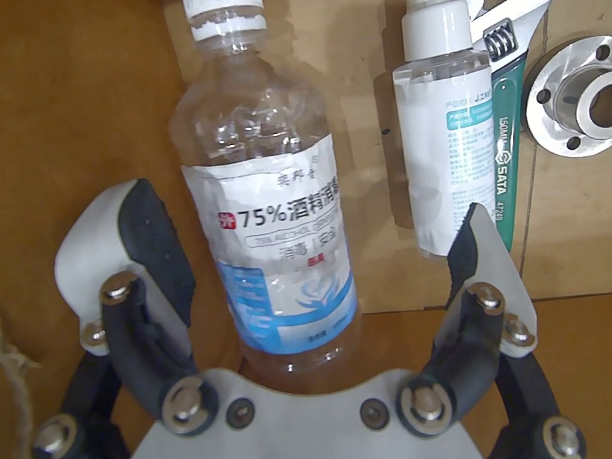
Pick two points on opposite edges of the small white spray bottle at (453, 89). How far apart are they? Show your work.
Physical size ~ 4.2 cm
Edge pixels: (396, 98), (491, 84)
Apparent size = sqrt((491 - 396)**2 + (98 - 84)**2) = 96 px
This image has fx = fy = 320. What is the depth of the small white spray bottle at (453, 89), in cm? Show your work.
Distance = focal length * physical size / apparent size = 320 * 4.2 / 96 = 14.0 cm
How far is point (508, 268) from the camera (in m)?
0.096
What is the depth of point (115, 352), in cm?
6.7
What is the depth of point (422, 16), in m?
0.136
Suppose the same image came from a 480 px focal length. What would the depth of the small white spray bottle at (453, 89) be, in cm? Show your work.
Distance = focal length * physical size / apparent size = 480 * 4.2 / 96 = 21.0 cm
